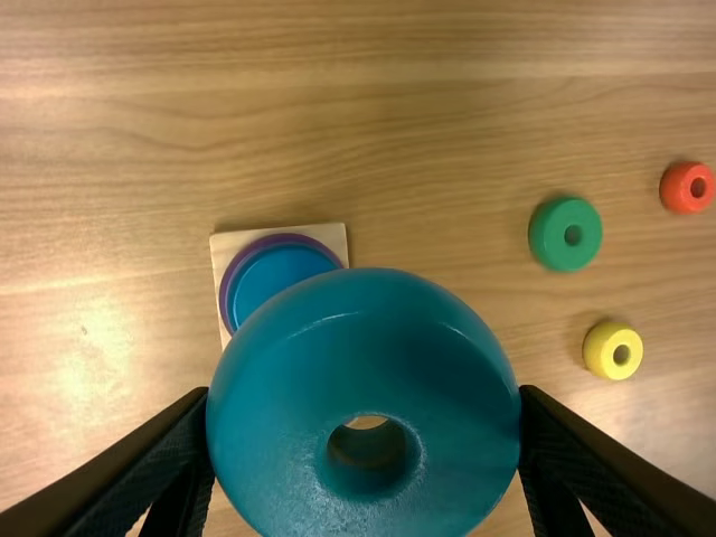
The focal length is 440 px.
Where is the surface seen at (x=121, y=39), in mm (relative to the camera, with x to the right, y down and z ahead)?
(-139, -131, 250)

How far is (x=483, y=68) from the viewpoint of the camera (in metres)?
0.313

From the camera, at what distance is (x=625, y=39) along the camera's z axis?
34.3 centimetres

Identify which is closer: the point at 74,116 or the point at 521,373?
the point at 74,116

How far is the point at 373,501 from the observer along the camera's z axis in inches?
3.18

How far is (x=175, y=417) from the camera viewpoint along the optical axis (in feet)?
0.240

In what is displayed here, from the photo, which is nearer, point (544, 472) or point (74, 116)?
point (544, 472)

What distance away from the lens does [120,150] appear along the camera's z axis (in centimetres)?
25.7

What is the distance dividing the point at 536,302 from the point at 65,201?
1.096 ft

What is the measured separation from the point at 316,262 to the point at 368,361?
161mm

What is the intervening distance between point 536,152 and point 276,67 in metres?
0.200

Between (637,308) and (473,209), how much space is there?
18.4 centimetres

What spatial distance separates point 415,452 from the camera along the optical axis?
8.1cm

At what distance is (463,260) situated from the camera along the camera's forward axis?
0.327 meters

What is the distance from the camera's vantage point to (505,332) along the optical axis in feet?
1.131

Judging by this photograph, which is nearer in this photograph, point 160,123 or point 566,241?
point 160,123

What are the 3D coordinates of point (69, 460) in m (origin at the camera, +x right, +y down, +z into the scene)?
(-0.182, 0.121, 0.270)

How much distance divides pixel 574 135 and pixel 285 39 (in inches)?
8.99

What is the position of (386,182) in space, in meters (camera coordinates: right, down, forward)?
(0.017, -0.058, 0.304)

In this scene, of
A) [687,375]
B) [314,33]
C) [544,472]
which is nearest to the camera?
[544,472]

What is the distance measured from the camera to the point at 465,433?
7.8cm

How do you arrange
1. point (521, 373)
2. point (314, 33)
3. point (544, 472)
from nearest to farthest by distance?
point (544, 472) → point (314, 33) → point (521, 373)

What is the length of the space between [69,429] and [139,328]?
0.245ft
